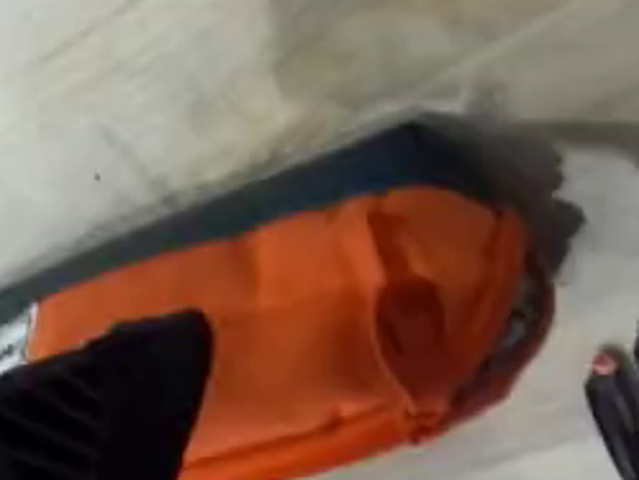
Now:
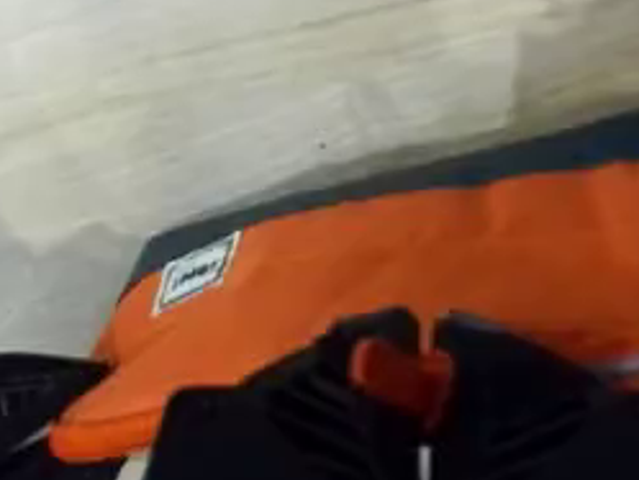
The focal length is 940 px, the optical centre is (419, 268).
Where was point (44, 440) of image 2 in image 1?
out of view
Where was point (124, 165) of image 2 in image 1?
out of view
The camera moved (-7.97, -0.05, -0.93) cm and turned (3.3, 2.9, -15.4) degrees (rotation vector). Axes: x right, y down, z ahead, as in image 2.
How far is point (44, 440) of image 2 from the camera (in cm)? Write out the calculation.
In image 1: out of view, so can't triangulate
Depth by eye ≈ 30.5 cm
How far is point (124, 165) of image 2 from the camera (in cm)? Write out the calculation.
In image 1: out of view, so can't triangulate
Depth by eye ≈ 34.9 cm
